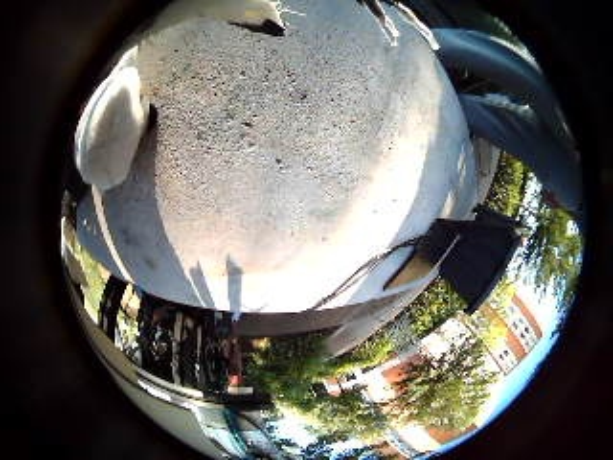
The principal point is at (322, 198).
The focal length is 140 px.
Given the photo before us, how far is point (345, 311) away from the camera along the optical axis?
155.9 centimetres

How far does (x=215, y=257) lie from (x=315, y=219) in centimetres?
13.0

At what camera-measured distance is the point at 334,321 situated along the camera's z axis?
1.61 metres

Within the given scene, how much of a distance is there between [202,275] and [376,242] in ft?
0.89

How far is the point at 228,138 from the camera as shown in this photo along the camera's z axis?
98 mm

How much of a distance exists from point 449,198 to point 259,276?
0.46 m

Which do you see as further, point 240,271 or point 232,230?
point 240,271

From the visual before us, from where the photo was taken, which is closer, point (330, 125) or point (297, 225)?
point (330, 125)

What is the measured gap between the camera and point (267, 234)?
0.508 ft

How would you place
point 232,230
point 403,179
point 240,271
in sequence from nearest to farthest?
point 232,230 < point 240,271 < point 403,179

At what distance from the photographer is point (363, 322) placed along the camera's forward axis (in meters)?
2.19

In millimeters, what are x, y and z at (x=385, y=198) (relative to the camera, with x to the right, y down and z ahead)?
(95, -19, 195)

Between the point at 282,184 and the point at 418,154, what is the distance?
0.20m

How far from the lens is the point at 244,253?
156 millimetres

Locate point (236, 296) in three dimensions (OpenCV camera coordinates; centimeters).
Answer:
(-13.2, 13.3, 18.8)

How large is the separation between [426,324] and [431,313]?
1.315 ft

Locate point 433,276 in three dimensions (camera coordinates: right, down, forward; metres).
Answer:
(0.733, 0.417, 0.721)

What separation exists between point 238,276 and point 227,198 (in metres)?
0.12

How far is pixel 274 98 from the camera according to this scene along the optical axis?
0.10m

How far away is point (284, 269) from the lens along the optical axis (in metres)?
0.19

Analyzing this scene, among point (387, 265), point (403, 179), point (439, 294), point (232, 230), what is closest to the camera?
point (232, 230)

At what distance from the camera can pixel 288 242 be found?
17.0cm
